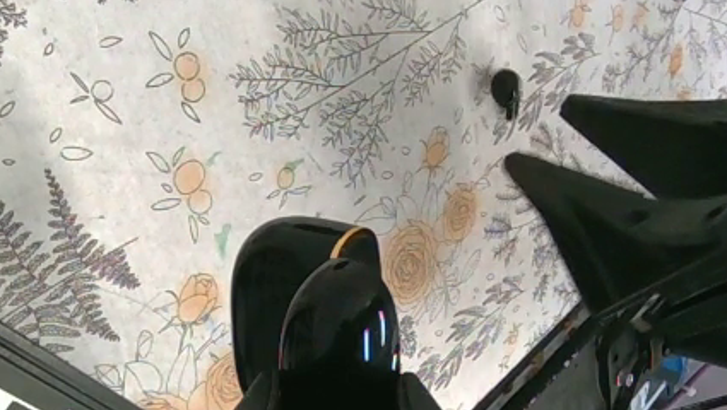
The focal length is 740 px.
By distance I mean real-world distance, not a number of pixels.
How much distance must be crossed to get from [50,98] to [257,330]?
11.2 cm

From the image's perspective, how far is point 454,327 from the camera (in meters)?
0.381

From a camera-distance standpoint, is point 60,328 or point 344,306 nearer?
point 344,306

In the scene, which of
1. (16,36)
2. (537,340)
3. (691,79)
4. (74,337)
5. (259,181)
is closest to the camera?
(16,36)

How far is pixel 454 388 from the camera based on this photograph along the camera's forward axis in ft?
1.279

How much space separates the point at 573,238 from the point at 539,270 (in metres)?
0.131

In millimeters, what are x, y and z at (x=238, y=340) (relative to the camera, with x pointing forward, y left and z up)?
(157, 27, -30)

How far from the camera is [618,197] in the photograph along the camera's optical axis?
0.277 meters

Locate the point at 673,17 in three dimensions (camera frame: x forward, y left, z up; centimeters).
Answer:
(50.9, -20.7, 12.4)

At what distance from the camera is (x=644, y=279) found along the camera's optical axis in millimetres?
278

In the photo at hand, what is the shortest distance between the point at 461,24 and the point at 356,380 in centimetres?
25.2

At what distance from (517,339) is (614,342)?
112 mm

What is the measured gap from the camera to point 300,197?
293mm

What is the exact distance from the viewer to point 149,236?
0.812 ft

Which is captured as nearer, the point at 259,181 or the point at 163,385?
the point at 163,385

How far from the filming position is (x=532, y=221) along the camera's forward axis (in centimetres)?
42.1

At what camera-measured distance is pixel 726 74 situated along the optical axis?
0.594 meters

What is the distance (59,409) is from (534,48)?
29.5 centimetres

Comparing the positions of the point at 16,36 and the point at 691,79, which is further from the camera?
the point at 691,79

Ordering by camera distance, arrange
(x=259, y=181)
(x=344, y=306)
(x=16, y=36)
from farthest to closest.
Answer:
(x=259, y=181) → (x=16, y=36) → (x=344, y=306)

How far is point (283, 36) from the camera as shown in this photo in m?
0.278

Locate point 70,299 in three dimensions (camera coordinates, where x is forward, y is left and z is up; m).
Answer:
(0.230, 0.093, -0.030)

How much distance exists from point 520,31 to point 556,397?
23.5 cm
